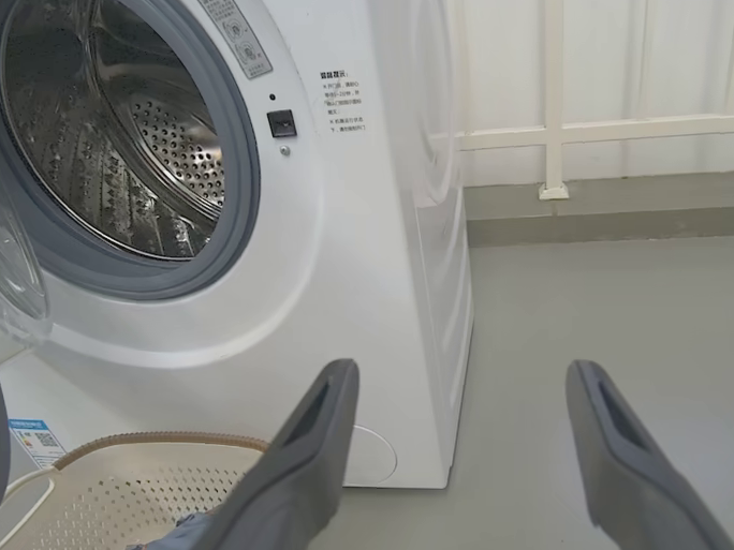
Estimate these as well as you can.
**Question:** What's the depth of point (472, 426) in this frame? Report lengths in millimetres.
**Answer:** 722

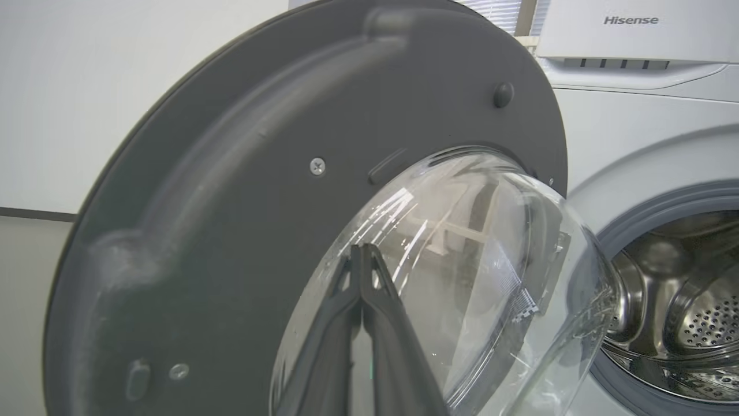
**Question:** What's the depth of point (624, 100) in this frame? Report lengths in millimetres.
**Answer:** 318

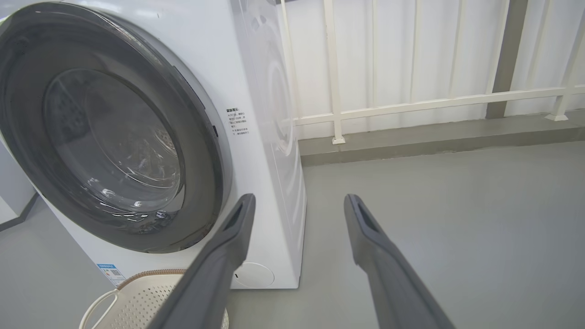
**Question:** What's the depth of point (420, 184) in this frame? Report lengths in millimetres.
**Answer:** 906

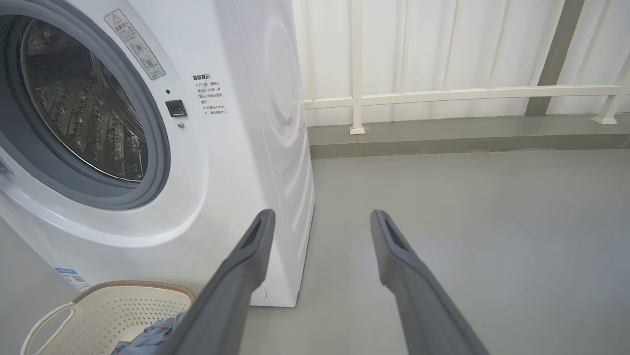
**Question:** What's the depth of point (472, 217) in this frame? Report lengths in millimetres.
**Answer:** 706

